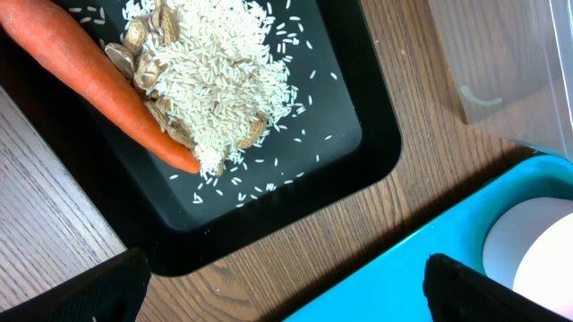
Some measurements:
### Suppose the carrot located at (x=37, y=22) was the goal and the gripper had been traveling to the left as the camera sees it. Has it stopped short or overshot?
Stopped short

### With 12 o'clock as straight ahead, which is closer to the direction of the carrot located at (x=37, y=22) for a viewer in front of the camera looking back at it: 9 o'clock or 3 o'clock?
3 o'clock

